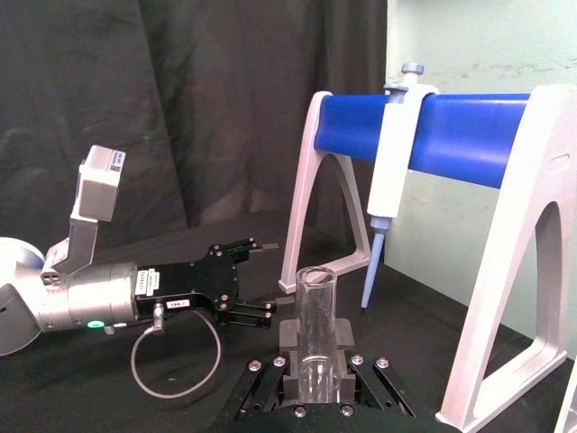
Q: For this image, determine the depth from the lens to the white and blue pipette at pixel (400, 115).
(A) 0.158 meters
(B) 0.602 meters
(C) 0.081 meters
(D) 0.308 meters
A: D
